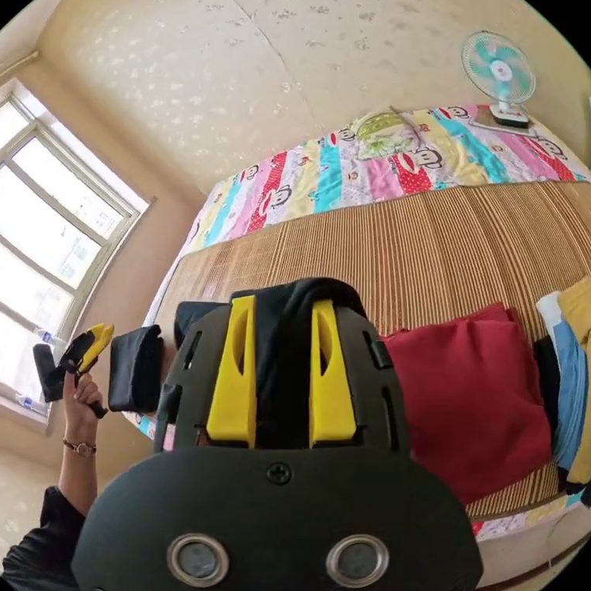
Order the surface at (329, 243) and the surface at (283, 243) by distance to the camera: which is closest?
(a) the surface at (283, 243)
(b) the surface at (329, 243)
b
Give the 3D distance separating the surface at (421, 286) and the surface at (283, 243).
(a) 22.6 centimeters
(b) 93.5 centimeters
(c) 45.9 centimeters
c
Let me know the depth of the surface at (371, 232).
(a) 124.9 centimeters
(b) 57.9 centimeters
b
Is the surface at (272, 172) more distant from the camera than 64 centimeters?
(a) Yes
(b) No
a
